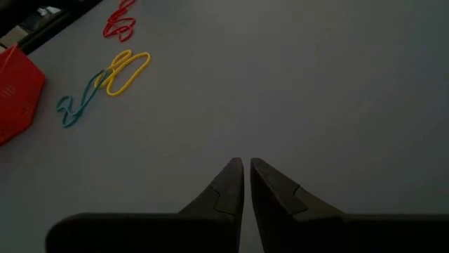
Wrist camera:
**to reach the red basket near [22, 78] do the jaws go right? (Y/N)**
N

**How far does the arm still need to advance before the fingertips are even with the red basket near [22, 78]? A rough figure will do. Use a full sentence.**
Projected onto the approach axis, the distance from the fingertips to the red basket near [22, 78] comes to 24 cm.

